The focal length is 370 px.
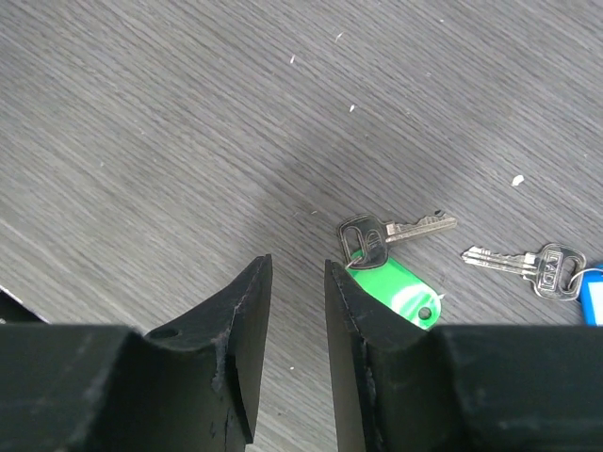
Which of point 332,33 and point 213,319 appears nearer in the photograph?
point 213,319

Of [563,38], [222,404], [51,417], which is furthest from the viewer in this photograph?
[563,38]

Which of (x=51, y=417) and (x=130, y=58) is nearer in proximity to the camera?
(x=51, y=417)

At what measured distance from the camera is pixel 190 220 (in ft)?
0.567

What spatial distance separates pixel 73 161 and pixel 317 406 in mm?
166

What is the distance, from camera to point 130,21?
168mm

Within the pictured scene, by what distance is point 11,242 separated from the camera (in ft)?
0.593

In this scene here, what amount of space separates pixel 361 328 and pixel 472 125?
12.1 cm

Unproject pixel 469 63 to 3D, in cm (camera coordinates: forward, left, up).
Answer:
(15.9, -7.3, 7.1)

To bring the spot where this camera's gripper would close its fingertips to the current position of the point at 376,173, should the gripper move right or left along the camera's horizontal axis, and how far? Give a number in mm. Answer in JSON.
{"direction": "right", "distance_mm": 36}

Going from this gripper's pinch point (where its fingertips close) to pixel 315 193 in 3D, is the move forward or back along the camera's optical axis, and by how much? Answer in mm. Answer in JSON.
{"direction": "forward", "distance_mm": 19}

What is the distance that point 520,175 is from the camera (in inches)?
6.35

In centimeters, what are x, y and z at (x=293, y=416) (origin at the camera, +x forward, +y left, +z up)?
(17.7, 0.5, -9.2)

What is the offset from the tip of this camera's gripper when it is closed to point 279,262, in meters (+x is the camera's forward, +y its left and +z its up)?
(0.022, 0.008, 0.001)

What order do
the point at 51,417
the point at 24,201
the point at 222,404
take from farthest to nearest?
the point at 24,201 → the point at 222,404 → the point at 51,417

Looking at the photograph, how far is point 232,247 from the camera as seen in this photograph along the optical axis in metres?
0.173

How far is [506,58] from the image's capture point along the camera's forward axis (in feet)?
0.519

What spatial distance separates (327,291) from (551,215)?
0.358 ft

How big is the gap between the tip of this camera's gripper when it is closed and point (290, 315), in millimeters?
34

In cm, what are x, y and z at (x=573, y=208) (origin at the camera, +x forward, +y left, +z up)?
(16.1, -11.9, 0.8)

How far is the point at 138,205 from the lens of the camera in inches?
6.86

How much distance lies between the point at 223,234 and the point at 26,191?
0.100 m

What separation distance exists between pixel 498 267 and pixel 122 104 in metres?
0.188

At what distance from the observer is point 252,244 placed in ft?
0.564

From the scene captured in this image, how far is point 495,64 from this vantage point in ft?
0.520

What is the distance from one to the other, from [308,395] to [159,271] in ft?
0.305

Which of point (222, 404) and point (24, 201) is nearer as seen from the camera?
point (222, 404)
